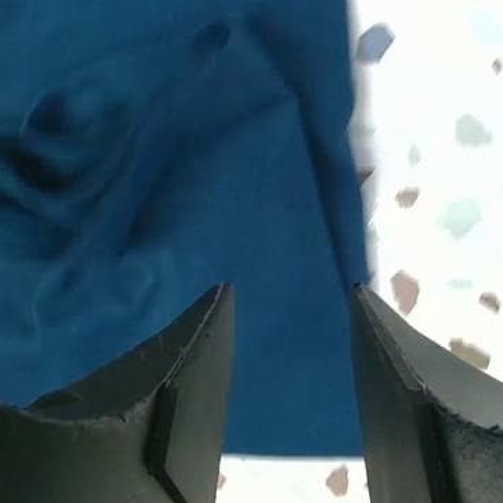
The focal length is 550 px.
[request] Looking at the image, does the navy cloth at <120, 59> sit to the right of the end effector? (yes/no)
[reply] no
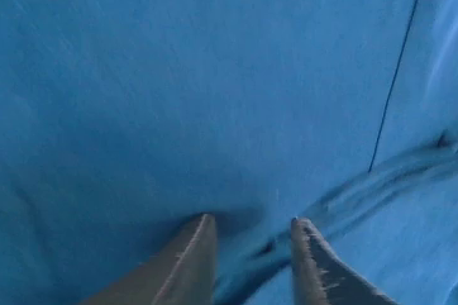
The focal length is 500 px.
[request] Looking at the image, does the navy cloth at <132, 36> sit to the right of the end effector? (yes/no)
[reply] no
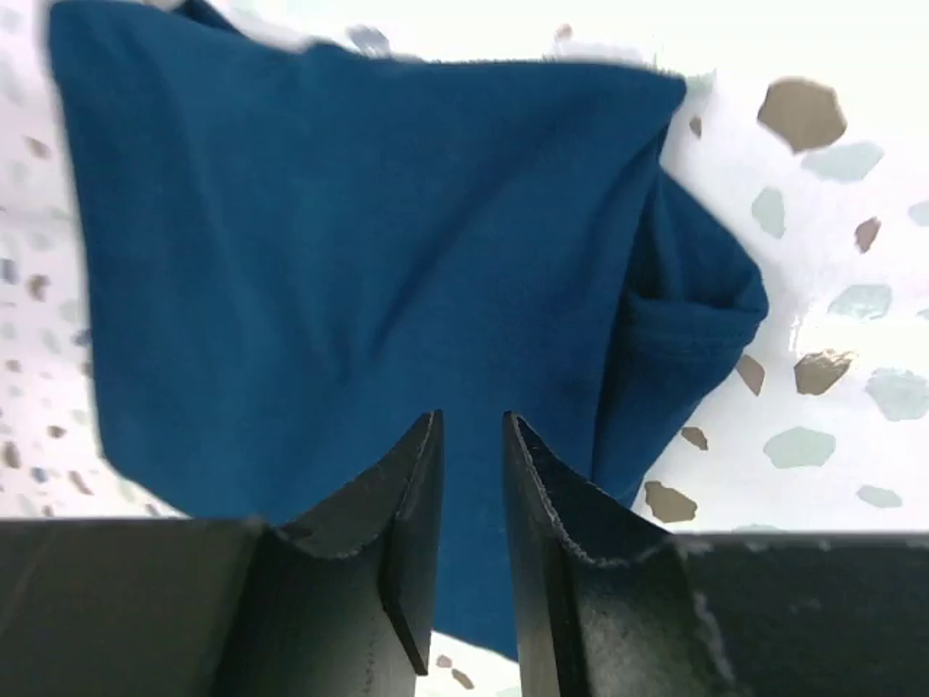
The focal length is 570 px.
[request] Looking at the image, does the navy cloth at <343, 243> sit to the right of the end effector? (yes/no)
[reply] no
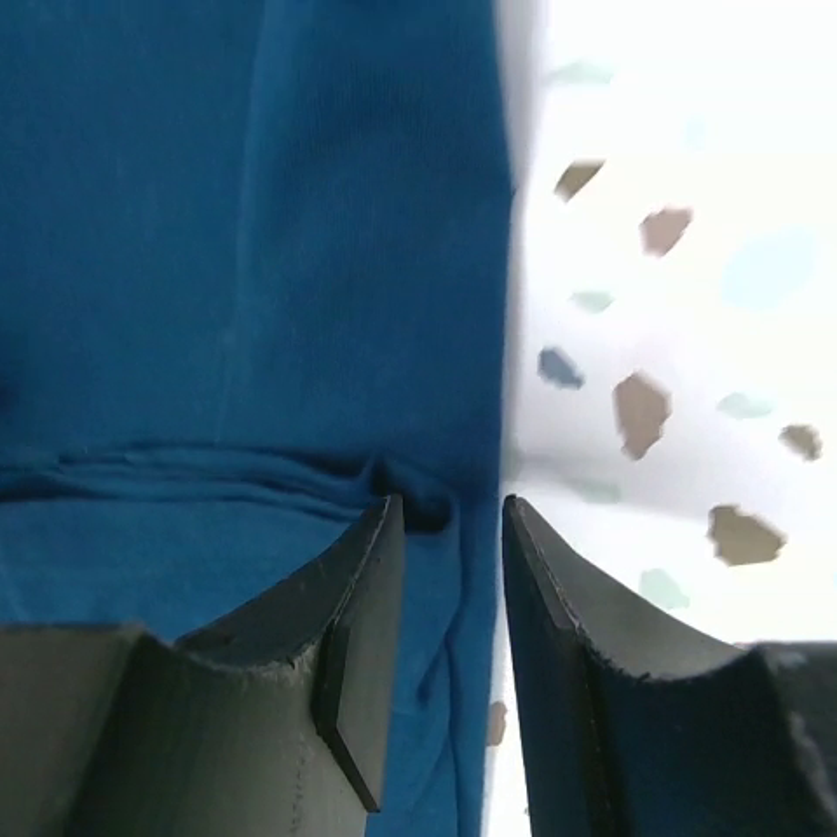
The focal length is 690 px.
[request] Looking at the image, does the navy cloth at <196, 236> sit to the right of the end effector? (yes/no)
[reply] no
